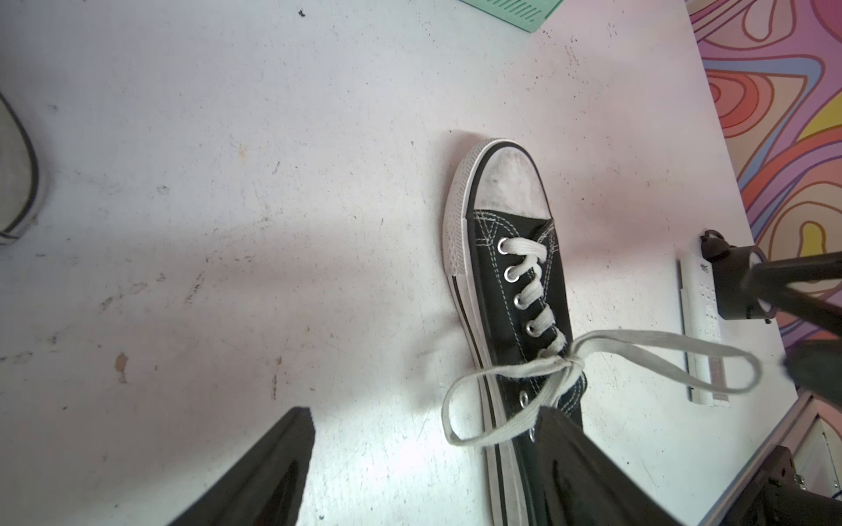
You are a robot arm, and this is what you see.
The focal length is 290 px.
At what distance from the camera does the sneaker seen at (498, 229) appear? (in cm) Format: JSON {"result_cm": 17.6}
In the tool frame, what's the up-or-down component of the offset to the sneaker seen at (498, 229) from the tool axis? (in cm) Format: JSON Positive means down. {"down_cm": -2.3}
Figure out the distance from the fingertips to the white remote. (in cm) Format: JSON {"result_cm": 37.2}
